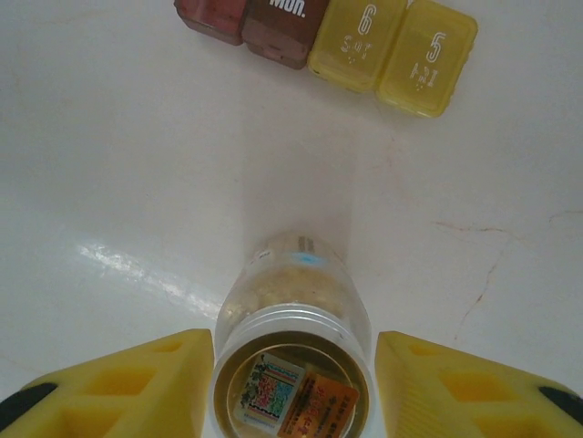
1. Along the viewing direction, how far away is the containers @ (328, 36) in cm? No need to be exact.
14
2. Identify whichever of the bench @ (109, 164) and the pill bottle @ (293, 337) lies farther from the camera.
bench
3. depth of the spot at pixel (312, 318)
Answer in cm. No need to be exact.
8
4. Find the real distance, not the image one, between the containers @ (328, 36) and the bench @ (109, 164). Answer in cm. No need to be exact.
12
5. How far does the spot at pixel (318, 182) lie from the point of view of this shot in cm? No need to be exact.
17
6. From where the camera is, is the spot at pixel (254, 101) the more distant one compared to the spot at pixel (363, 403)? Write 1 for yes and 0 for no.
1
